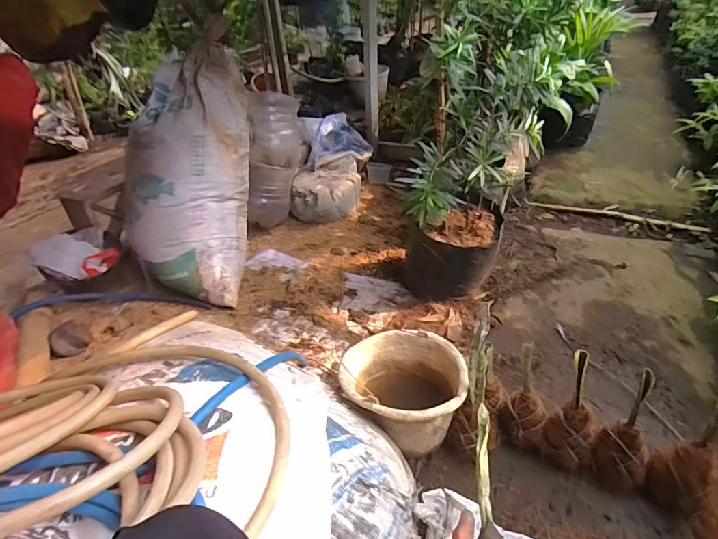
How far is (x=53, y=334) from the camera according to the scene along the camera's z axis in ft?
3.69

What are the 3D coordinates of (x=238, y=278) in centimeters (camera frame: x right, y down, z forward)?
(-37.1, 2.6, 132.2)

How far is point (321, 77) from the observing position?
2.49m

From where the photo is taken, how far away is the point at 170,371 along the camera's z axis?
769 millimetres

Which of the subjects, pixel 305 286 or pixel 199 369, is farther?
pixel 305 286

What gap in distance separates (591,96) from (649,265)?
2.562ft

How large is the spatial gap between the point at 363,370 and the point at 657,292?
842 mm

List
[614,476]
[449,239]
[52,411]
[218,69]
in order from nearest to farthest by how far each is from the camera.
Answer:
1. [52,411]
2. [614,476]
3. [449,239]
4. [218,69]

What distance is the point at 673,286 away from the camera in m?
1.16

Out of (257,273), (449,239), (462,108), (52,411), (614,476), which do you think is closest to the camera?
(52,411)

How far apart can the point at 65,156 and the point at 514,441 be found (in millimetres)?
2461

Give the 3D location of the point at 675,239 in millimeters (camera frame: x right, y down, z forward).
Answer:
(1002, -96, 1357)

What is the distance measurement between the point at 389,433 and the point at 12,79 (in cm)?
126.4

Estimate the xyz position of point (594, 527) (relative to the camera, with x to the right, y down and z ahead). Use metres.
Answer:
(0.396, 0.434, 0.724)

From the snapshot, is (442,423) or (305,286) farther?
(305,286)

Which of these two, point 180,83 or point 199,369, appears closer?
point 199,369

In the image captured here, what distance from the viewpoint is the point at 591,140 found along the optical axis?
6.294 feet

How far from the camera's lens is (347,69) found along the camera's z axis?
2.52 metres

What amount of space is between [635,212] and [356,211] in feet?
3.27

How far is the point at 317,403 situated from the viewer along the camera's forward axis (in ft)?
2.40

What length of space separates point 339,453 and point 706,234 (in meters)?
1.36

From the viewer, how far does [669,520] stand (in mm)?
695

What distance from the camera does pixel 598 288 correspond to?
119.0 cm
